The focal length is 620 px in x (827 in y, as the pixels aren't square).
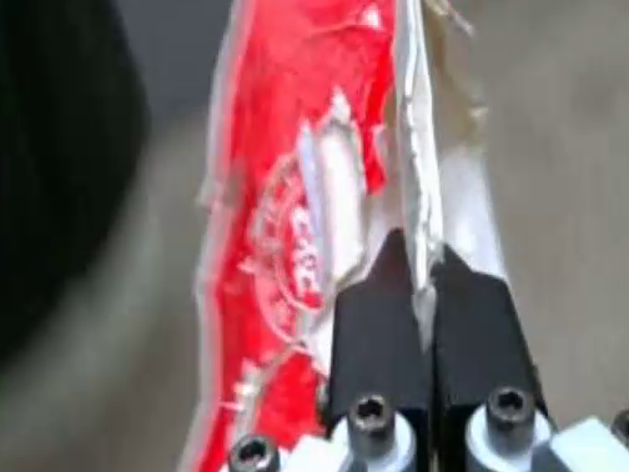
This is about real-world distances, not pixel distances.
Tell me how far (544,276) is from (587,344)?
0.07 meters

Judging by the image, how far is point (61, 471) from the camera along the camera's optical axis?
1.794ft

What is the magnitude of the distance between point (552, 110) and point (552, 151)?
6.8cm

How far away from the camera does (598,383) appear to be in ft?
1.53

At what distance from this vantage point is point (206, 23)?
89.5cm

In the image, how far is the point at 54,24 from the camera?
1.029 ft

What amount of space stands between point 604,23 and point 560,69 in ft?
0.39

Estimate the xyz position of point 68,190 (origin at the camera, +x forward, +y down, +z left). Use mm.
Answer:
(350, -19, 135)

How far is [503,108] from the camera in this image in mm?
742

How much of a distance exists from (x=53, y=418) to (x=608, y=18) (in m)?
0.78

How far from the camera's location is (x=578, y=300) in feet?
1.72

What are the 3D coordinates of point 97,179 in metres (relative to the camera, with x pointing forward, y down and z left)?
(0.365, -0.025, 0.124)

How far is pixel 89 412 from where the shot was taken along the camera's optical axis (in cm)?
58.4

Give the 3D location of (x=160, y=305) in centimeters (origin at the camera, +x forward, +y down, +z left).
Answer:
(65.8, 5.3, 15.9)

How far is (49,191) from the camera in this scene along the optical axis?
0.34m

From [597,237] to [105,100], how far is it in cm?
44.3

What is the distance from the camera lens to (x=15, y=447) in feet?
1.90
